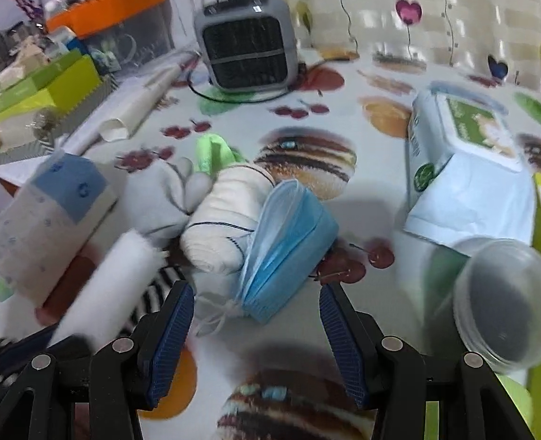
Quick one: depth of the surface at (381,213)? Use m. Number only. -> 0.215
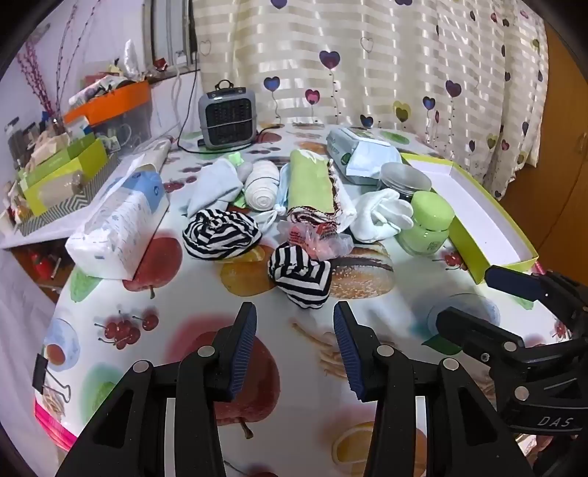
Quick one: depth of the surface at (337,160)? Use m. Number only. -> 0.356
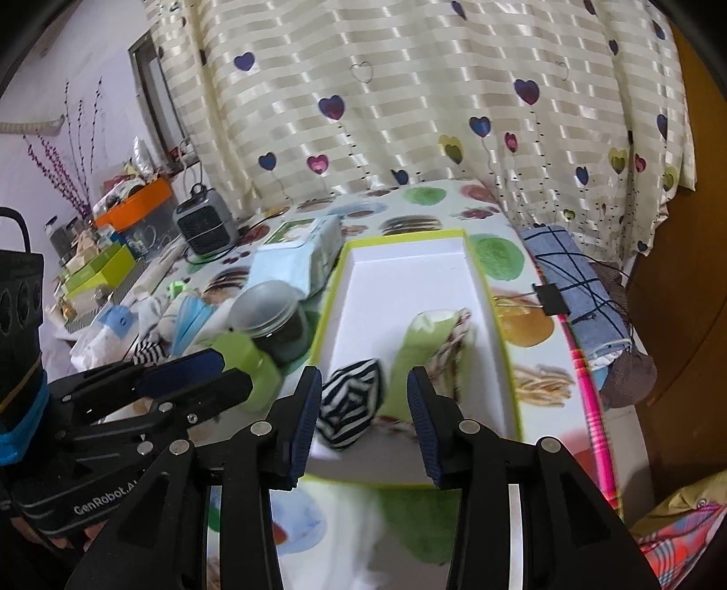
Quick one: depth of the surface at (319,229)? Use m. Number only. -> 0.346
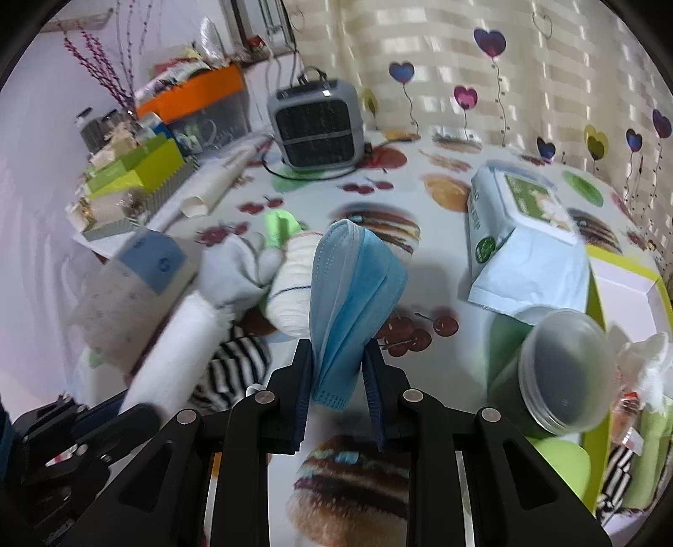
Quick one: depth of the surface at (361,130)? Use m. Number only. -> 0.304
